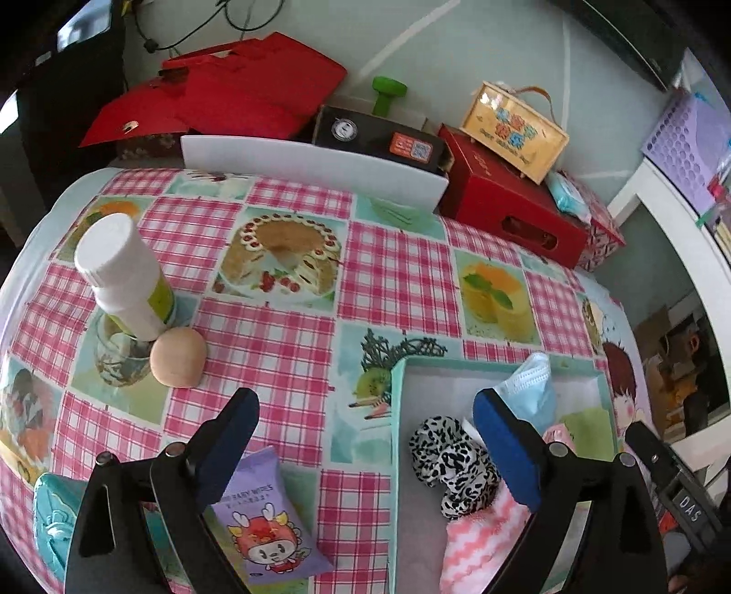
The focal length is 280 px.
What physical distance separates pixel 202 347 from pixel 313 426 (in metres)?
0.103

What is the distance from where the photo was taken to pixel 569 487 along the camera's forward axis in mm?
49

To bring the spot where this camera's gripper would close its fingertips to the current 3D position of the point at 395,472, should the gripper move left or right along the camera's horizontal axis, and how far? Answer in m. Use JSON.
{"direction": "right", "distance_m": 0.020}

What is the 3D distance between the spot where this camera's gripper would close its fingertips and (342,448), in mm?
85

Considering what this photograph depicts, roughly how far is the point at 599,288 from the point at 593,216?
7.10 inches

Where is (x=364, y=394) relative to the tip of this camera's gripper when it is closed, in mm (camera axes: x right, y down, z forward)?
(0, 28, 81)

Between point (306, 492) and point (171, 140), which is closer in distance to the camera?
point (306, 492)

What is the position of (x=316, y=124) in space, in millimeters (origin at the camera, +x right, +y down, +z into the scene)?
(-62, -244, 297)

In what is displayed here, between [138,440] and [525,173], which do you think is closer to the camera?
[138,440]

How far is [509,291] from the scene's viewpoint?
1.028ft

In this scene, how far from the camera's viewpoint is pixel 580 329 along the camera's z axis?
0.325m

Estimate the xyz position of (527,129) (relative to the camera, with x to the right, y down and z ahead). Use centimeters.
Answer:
(30.9, -35.0, 37.8)

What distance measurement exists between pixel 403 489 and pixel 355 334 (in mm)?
132

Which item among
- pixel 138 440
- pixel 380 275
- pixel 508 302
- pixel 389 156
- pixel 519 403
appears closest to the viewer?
pixel 138 440

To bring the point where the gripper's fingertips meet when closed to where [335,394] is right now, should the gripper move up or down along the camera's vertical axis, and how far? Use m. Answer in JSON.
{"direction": "down", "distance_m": 0.026}

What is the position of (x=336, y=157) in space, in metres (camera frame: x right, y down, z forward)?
(-0.038, -0.208, 0.331)

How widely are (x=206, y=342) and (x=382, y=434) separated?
156 mm

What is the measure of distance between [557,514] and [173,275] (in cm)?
30.2

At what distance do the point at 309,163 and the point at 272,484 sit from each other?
0.365 m

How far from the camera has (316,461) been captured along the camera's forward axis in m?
0.177

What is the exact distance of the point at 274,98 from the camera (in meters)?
0.270

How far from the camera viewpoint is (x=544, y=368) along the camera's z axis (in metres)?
0.205

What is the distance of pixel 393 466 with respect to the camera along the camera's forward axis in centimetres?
16.8

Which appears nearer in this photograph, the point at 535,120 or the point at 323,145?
the point at 323,145

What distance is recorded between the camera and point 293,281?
0.812 ft

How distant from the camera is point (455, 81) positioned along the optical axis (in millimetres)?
428

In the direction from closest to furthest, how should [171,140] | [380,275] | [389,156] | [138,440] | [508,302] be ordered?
[138,440] → [380,275] → [508,302] → [389,156] → [171,140]
